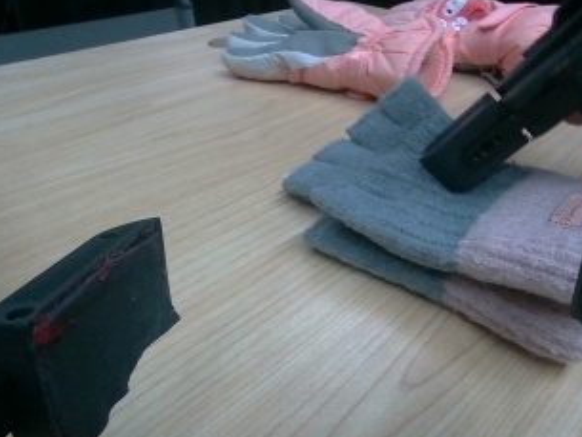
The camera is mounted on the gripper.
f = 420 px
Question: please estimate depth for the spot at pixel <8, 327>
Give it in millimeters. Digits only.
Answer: 56

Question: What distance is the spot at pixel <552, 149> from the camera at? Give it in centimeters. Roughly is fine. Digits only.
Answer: 25

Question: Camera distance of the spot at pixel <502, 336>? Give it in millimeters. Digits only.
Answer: 145

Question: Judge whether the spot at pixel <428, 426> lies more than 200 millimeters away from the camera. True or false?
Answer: false

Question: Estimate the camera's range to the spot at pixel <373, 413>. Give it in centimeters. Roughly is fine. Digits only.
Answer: 13

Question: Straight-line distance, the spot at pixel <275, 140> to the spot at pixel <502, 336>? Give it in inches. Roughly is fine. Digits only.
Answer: 7

